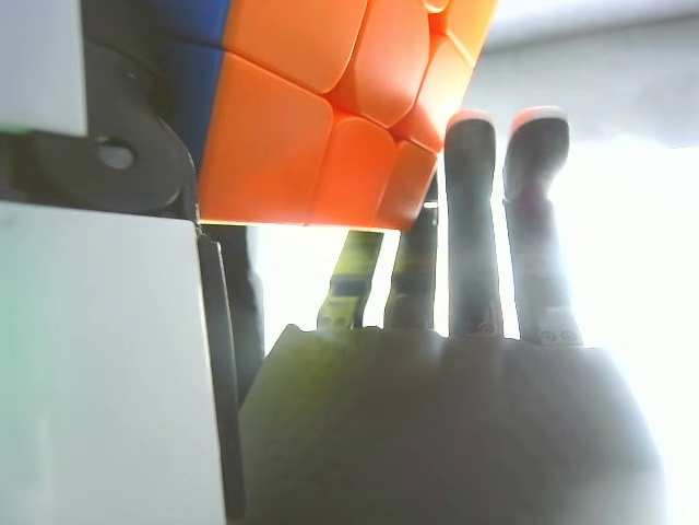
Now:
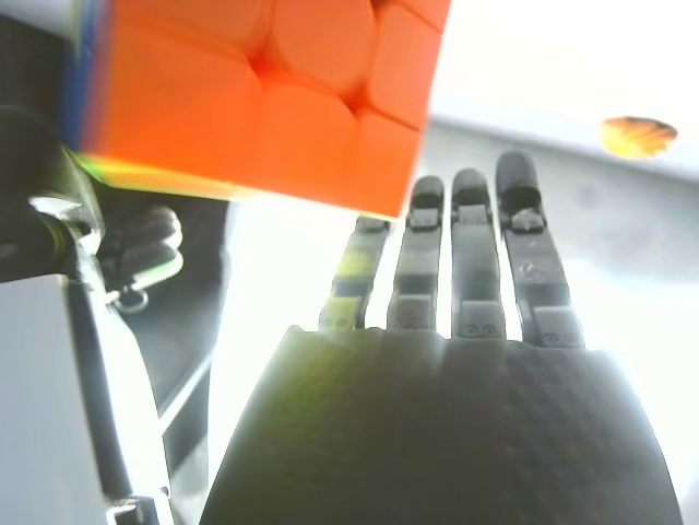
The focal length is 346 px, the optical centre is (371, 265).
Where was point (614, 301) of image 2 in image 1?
[671, 164]
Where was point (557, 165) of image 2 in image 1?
[557, 53]
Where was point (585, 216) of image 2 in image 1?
[606, 89]
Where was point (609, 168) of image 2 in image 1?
[615, 33]
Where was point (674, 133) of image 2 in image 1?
out of view
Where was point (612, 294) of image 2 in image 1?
[666, 158]
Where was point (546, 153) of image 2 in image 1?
[542, 46]
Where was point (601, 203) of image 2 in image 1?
[618, 70]
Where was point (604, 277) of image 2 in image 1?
[650, 143]
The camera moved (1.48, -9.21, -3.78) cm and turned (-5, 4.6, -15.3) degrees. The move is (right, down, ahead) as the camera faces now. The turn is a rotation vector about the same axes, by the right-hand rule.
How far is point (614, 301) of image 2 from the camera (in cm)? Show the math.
In image 1: (671, 164)
Lens distortion: too large to triangulate
Depth by eye ~ 38.6 cm
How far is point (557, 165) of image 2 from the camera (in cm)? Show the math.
In image 1: (557, 53)
Lens distortion: too large to triangulate
Depth by eye ~ 41.9 cm
